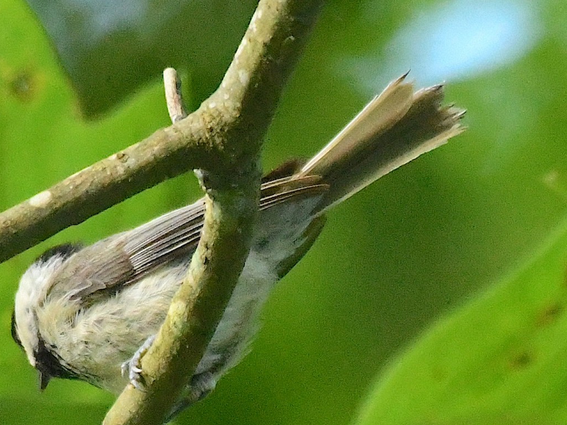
<question>How long is the chickadee from one end to the other, in millimeters? A rough figure will do. Say it as you would aloud.</question>
<answer>One hundred fifteen millimetres.</answer>
<question>depth of the chickadee
I need it in millimeters. A rough figure will do. Say it as you would aloud.</question>
<answer>Two hundred sixty-nine millimetres.</answer>
